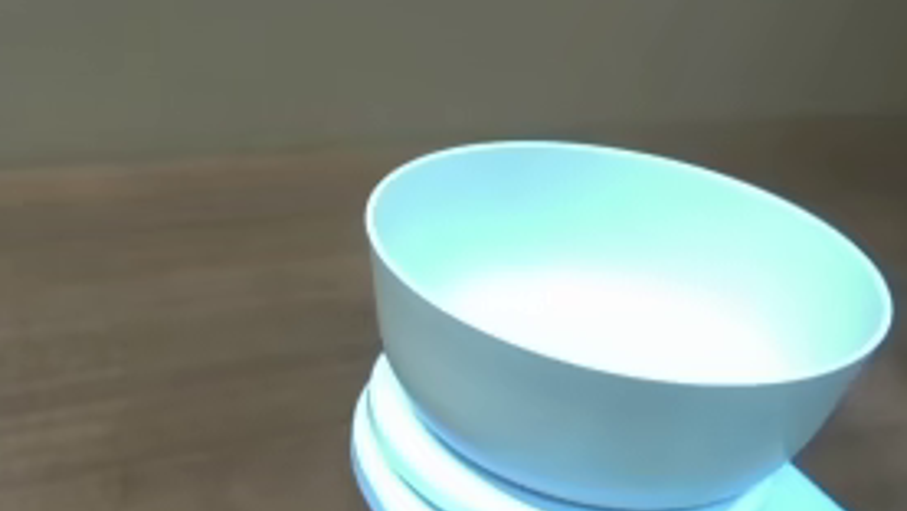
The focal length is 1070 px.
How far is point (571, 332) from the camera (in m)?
0.41
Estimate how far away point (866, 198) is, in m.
0.67
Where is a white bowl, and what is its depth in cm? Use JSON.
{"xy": [633, 309], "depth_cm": 42.1}
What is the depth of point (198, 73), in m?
0.62
